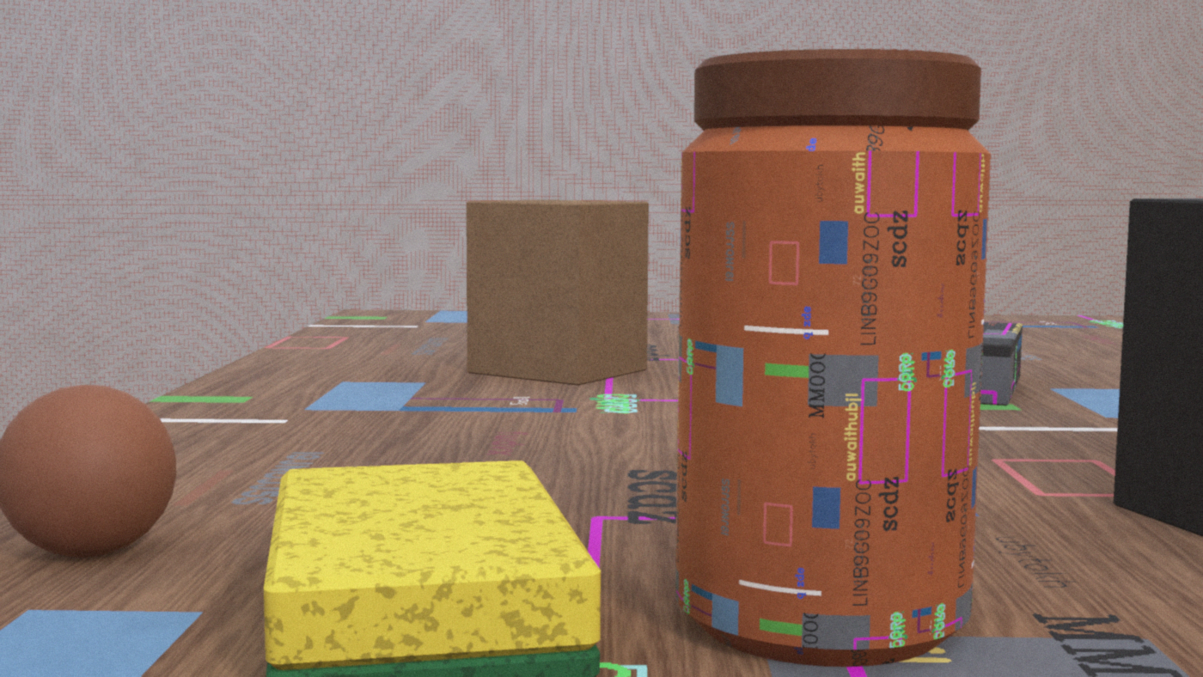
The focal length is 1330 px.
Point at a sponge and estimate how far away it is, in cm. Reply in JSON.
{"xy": [427, 576], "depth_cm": 26.2}
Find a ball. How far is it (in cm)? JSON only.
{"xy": [85, 471], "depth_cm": 33.5}
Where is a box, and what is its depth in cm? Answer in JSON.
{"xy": [557, 289], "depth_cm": 65.0}
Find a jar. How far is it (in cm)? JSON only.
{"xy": [831, 352], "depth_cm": 26.6}
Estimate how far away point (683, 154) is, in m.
0.29
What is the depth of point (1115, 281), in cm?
423.1
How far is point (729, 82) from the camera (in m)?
0.27
